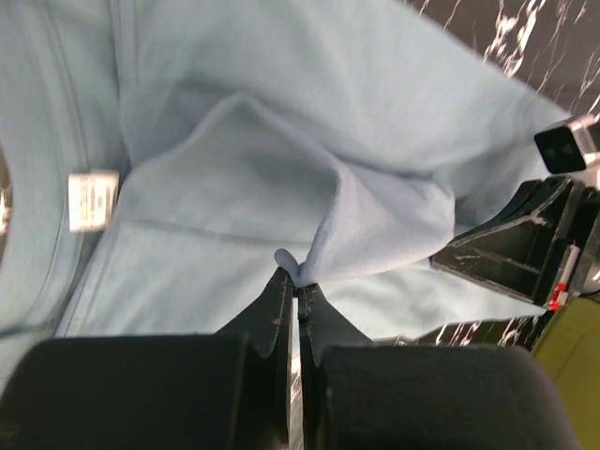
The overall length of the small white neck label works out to three centimetres.
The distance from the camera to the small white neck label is seventeen centimetres.
